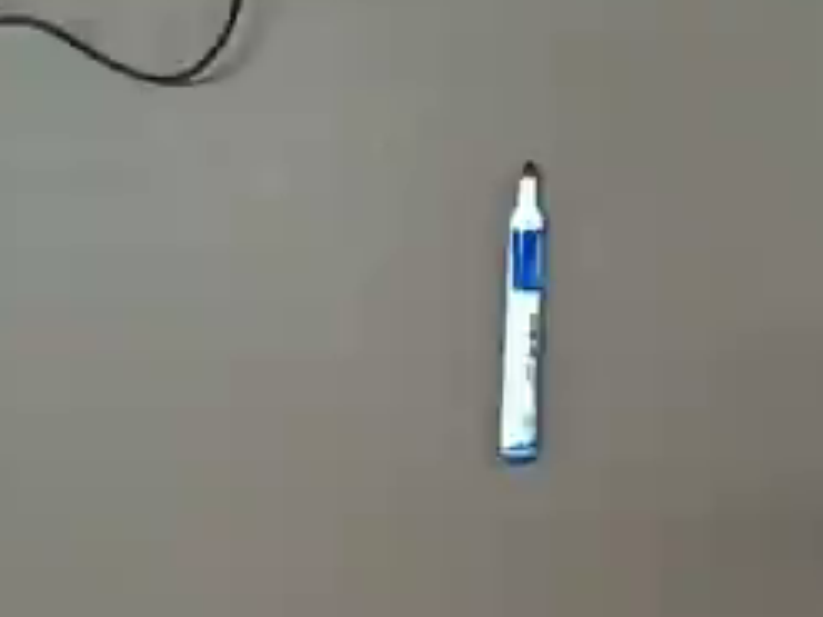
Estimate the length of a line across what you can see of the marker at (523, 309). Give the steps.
Actual span ≈ 13.6 cm
Edge pixels: (517, 462), (529, 165)
Span in the image = √((529 - 517)² + (462 - 165)²) = 297 px
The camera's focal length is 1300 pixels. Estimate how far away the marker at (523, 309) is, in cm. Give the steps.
Depth = focal length · actual span / span in the image = 1300 · 13.6 / 297 = 59.5 cm
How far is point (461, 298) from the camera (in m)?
0.598
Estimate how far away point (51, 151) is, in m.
0.598
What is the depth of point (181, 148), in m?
0.595
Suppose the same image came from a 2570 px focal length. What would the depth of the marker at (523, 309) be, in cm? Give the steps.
Depth = focal length · actual span / span in the image = 2570 · 13.6 / 297 = 117.7 cm
